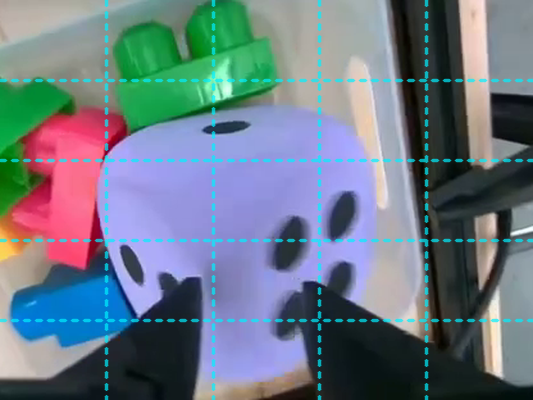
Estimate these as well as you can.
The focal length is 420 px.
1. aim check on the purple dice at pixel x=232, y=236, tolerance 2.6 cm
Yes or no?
Yes
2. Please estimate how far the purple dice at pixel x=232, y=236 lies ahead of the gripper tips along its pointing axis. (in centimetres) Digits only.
0.8
